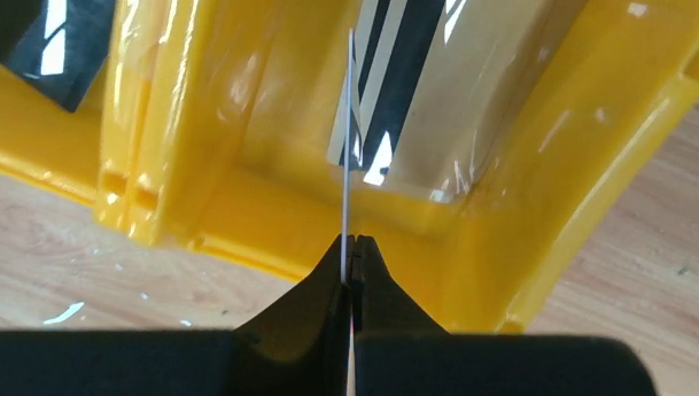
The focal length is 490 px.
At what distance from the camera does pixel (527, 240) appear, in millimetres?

142 millimetres

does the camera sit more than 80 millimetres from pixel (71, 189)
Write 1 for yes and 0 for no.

1

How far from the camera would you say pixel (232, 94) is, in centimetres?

16.0 centimetres

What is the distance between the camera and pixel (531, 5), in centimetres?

16.5 centimetres

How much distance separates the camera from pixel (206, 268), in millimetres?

256 millimetres

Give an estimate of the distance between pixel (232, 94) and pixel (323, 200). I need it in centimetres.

7.2 centimetres

